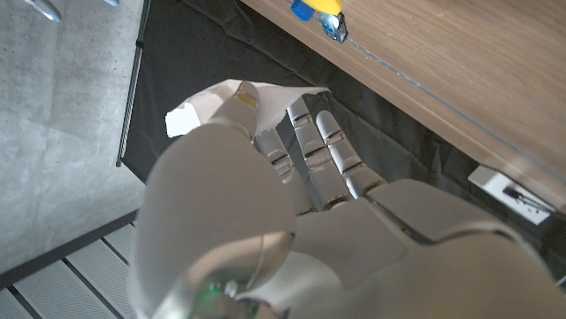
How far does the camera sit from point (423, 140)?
I'd estimate 61.6 centimetres.
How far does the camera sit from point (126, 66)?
I'd estimate 91.4 centimetres.
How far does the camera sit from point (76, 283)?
I'd estimate 110.9 centimetres.
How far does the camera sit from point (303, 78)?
I'd estimate 63.3 centimetres.
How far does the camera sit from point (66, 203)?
I'd estimate 105.8 centimetres.
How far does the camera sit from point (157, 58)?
I'd estimate 82.3 centimetres.
